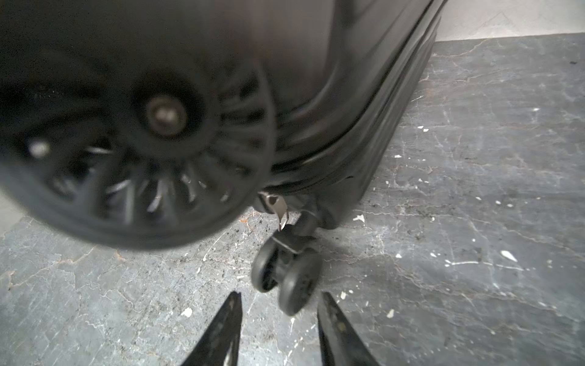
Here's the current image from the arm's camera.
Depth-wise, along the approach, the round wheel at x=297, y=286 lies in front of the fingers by 3.3 centimetres.
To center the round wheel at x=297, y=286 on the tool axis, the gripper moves 0.9 centimetres to the right and 3.3 centimetres down.
